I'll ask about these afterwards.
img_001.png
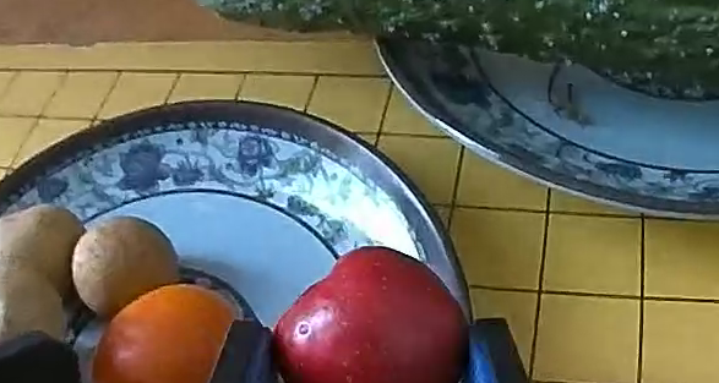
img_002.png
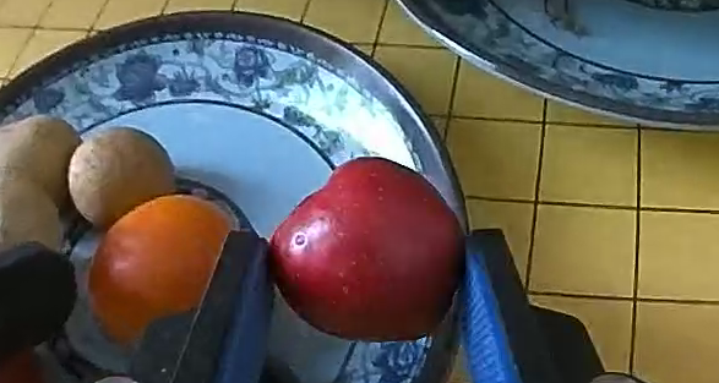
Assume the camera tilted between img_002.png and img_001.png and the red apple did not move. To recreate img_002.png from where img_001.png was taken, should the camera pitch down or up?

down

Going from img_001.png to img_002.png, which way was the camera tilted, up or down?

down

